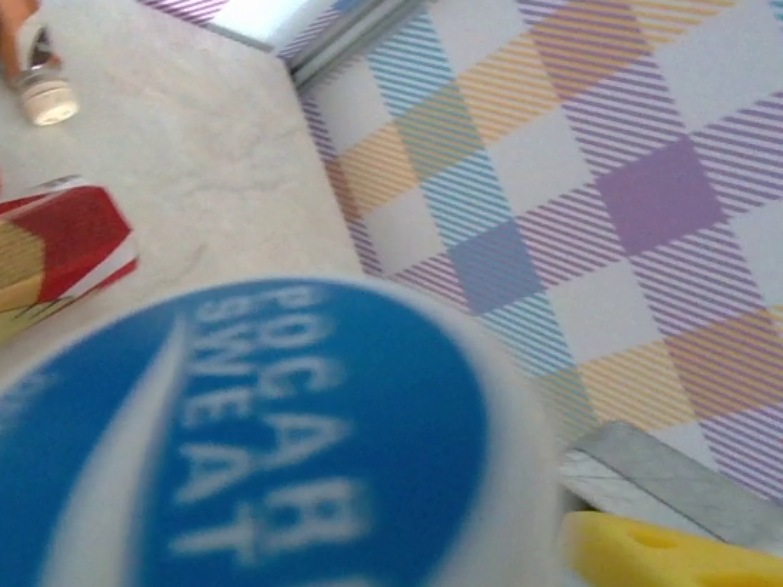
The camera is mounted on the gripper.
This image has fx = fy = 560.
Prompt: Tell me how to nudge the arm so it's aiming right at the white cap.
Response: Left 17.8 centimeters and up 4.8 centimeters.

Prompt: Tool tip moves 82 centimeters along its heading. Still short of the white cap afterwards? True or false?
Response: False.

